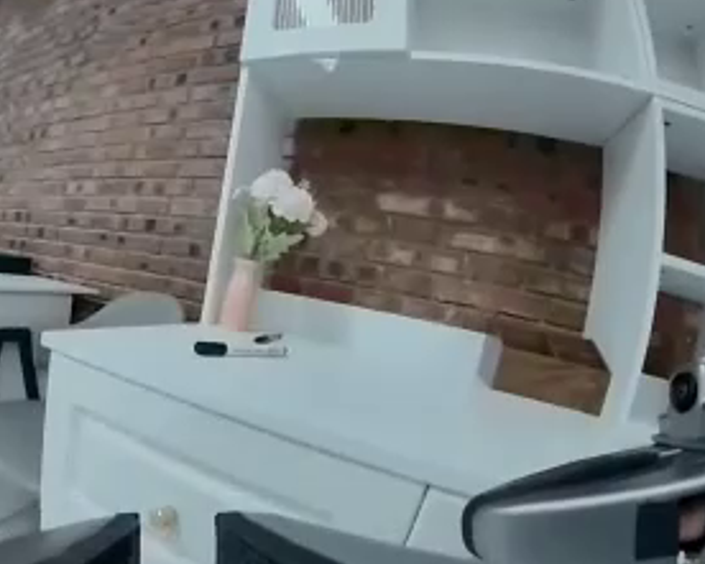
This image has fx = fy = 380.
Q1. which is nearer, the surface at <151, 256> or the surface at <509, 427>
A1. Checking the surface at <151, 256> against the surface at <509, 427>, the one with less depth is the surface at <509, 427>.

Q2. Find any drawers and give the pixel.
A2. <215, 493>

